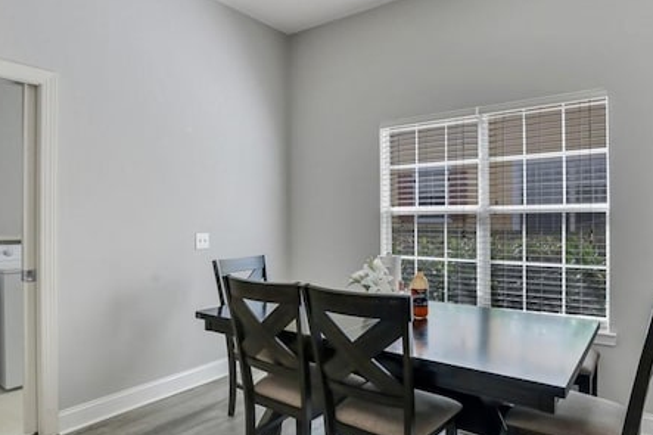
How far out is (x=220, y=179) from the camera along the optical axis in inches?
151

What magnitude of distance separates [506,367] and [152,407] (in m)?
2.52

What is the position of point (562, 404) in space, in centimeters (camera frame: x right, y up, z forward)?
(100, -79, 196)

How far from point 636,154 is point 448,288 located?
4.94 feet

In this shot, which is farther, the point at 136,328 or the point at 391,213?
the point at 391,213

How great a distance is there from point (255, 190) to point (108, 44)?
165 centimetres

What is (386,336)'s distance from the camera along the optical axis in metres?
1.67

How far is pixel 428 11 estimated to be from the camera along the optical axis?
3586mm

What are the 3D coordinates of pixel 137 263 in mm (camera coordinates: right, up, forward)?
(-1335, -322, 3228)

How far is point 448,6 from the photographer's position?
348 cm

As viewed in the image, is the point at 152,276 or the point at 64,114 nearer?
the point at 64,114

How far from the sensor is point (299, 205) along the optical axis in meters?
4.41

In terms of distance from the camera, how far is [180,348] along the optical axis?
3.53 metres

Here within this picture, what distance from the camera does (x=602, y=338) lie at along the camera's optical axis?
9.31 ft

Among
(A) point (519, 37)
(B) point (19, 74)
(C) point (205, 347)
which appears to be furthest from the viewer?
(C) point (205, 347)

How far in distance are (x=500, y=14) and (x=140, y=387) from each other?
3.65 meters

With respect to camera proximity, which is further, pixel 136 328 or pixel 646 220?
pixel 136 328

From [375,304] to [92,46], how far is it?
258cm

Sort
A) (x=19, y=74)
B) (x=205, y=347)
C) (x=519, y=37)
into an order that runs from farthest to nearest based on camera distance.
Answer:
(x=205, y=347) > (x=519, y=37) > (x=19, y=74)

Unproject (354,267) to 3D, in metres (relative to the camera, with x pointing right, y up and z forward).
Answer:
(0.24, -0.44, 4.02)

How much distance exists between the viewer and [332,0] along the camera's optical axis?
12.5 ft

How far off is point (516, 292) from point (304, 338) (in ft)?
6.10

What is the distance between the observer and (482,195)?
336cm
